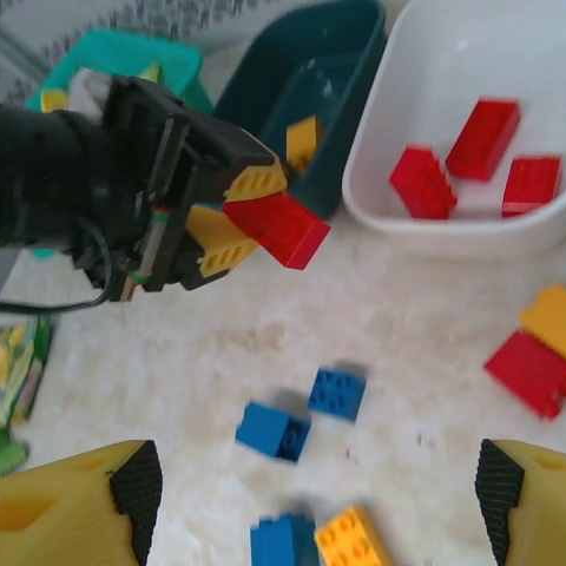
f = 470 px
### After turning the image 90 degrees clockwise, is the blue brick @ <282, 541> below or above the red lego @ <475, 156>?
above

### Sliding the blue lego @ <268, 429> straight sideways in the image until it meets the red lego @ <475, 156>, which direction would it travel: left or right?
right

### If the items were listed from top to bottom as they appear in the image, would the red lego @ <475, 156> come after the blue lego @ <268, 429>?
no

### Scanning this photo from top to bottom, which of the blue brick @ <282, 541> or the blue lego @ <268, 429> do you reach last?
the blue brick

